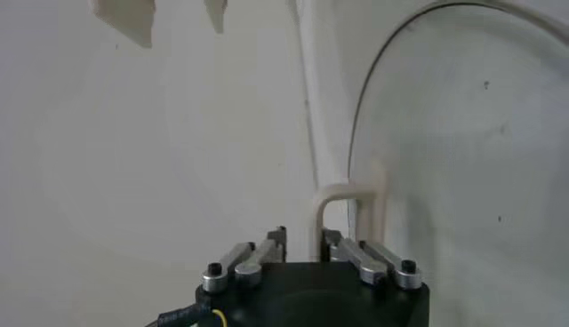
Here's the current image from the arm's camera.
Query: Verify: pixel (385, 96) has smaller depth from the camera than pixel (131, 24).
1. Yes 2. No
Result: 2.
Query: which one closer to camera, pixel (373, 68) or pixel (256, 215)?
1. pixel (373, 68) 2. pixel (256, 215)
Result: 1.
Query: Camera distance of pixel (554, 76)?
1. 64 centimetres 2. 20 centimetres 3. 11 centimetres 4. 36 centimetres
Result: 3.
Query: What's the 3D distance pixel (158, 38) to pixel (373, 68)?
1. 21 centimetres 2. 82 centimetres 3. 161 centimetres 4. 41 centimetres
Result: 4.
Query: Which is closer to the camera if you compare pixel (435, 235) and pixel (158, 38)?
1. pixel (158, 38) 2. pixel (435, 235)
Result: 2.
